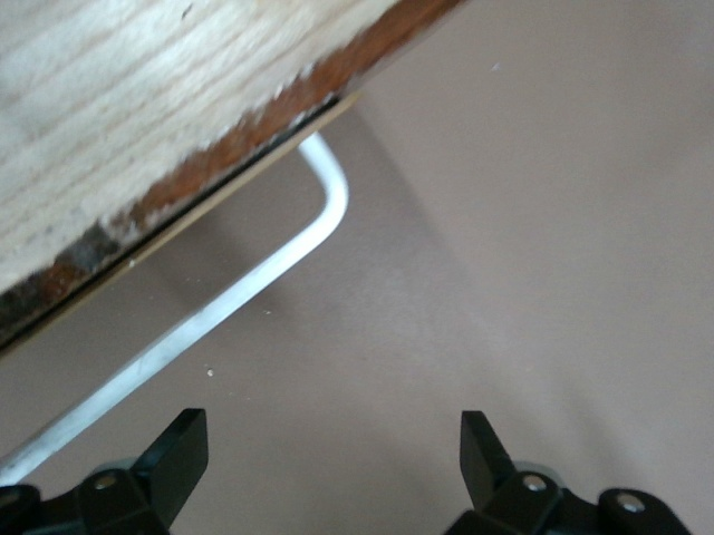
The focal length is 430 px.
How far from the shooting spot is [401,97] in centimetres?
29.7

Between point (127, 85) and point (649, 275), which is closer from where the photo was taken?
point (127, 85)

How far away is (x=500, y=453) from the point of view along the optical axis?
122mm

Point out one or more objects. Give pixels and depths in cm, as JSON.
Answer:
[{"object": "handle", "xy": [223, 313], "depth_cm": 28.0}]

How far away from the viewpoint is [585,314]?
1.165ft

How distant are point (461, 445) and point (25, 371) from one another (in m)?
0.26

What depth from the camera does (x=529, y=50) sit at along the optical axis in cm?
31.8

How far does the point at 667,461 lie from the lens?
1.292 ft

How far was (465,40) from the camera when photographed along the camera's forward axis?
0.30 metres

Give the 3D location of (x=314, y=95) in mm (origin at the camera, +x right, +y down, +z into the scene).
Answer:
(-18, -67, 163)

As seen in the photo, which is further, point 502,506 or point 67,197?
point 67,197

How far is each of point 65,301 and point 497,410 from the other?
0.993 feet

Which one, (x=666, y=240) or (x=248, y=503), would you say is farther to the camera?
(x=666, y=240)

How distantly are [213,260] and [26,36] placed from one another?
0.15 metres

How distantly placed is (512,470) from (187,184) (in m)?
0.14

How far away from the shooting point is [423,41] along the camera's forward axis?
0.30 metres

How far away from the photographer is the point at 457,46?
0.30m

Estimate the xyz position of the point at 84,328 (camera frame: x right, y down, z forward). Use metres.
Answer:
(-0.169, 0.034, 0.263)
